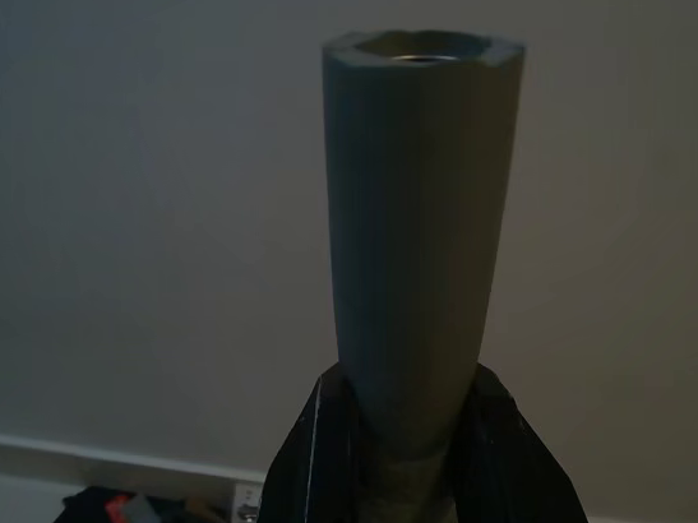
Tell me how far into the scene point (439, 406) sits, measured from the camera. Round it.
Roughly 8 centimeters from the viewpoint.
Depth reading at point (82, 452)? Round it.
Its depth is about 88 centimeters.
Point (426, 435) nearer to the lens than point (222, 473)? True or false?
true
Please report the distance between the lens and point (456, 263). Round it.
Looks like 7 centimeters.
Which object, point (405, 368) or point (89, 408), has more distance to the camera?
That's point (89, 408).
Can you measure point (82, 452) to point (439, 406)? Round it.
Close to 97 centimeters.
